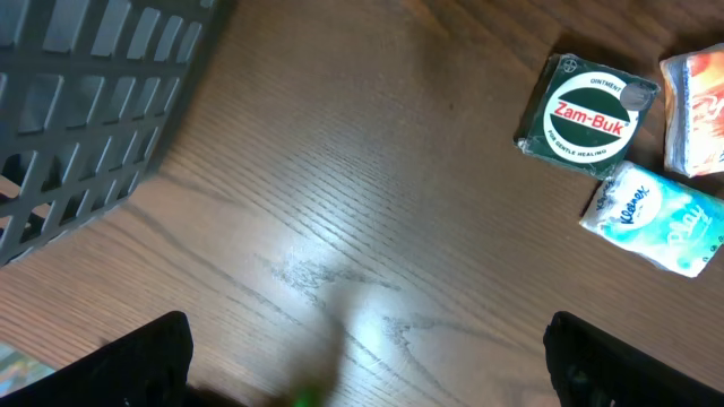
How far in the gripper's pointing direction does the dark green Zam-Buk tin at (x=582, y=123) lie beyond the fingertips?
[a] 55.8 in [b] 26.8 in [c] 6.2 in [d] 12.9 in
c
What is the remaining forward travel for the fingers to reach the light blue packet?
[a] 3.6 in [b] 7.9 in [c] 5.3 in
c
gripper to the dark green Zam-Buk tin: go left or go right?
[a] right [b] left
a
Which way, and how far, should the hand shift sideways to be centered on the light blue packet?
[a] right by 7.3 in [b] left by 7.3 in
a
How far is the dark green Zam-Buk tin from the tool's pointing line, up or down, in the wrist camera image, in inches?
Up by 0.7 in.
